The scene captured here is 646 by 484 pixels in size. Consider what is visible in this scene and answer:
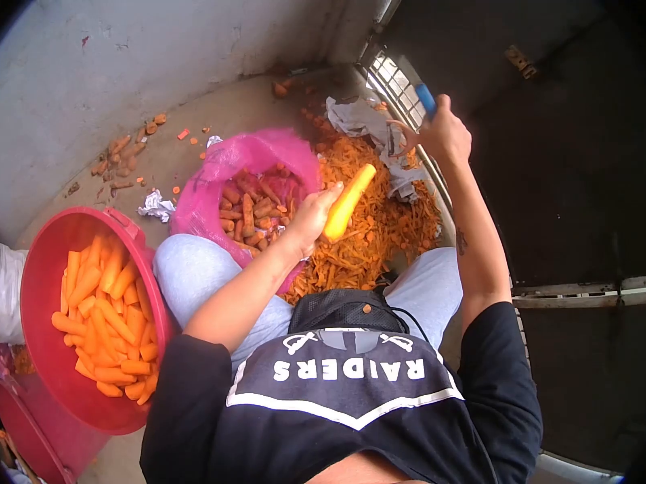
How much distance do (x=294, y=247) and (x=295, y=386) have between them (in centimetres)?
17.8

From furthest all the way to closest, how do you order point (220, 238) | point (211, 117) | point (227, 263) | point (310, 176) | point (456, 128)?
point (211, 117), point (310, 176), point (220, 238), point (227, 263), point (456, 128)

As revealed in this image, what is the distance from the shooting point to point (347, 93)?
1175mm

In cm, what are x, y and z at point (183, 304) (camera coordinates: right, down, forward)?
(-21.5, 9.5, 32.8)

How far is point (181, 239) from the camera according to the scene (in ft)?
1.123

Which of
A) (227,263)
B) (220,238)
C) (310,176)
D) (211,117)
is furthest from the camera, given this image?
(211,117)

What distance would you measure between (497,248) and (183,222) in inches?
25.91

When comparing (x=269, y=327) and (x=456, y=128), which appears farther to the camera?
(x=269, y=327)

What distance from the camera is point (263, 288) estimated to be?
0.322 m

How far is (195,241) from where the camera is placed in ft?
1.172

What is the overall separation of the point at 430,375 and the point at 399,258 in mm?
857

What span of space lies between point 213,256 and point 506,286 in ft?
1.477

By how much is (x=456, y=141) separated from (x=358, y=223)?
557 millimetres

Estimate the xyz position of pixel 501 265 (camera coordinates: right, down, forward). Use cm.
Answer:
(25.4, 3.0, 28.3)

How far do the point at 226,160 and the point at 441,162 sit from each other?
502 mm

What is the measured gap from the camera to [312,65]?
1.137 metres

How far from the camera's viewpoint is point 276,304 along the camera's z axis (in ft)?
1.484

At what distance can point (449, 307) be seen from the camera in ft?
1.675

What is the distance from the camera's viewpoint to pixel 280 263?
0.326m

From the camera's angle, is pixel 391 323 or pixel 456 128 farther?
pixel 391 323

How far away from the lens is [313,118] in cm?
105.0

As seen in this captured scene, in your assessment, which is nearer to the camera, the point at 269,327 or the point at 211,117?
the point at 269,327

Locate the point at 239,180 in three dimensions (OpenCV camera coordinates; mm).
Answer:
(-310, -230, 867)
